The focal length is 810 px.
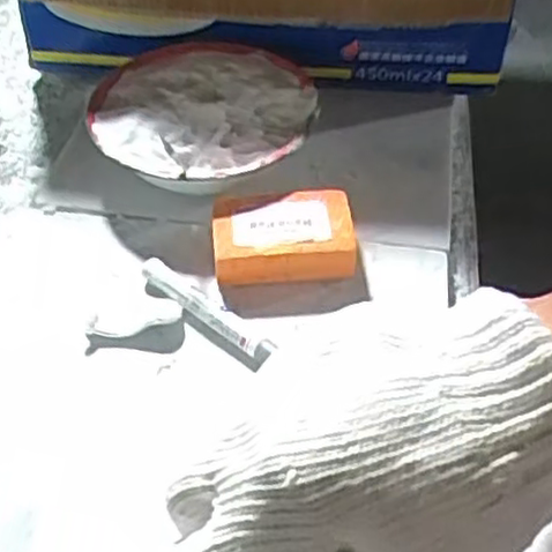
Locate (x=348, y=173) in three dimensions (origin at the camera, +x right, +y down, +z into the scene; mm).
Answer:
(55, -78, 615)

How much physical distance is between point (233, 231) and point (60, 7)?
30.1cm

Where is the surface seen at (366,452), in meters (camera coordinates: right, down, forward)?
(0.023, 0.045, 0.209)

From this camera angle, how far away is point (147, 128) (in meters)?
0.583

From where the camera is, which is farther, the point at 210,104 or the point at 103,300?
the point at 210,104

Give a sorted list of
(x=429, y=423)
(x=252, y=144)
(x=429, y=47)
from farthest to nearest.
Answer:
1. (x=429, y=47)
2. (x=252, y=144)
3. (x=429, y=423)

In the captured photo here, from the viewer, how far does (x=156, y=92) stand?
612 millimetres

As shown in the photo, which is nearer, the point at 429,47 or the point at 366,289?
the point at 366,289

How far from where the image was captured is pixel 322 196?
54.7 cm

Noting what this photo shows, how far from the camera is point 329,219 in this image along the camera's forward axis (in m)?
0.538

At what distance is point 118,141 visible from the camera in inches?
22.58

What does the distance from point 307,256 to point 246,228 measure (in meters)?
0.046

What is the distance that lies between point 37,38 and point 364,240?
364 mm

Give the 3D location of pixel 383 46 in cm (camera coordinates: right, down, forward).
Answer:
(8.8, -18.7, 65.5)

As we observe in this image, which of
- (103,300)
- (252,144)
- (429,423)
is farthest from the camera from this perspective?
(252,144)

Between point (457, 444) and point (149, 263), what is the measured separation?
1.184ft

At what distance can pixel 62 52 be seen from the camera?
722mm

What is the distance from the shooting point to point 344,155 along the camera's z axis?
63.9 centimetres

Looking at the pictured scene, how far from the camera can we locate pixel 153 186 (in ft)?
1.947

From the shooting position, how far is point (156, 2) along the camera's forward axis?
679 millimetres

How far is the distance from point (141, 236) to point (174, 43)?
201 mm

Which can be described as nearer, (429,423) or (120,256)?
(429,423)

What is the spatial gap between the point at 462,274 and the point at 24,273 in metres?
0.304
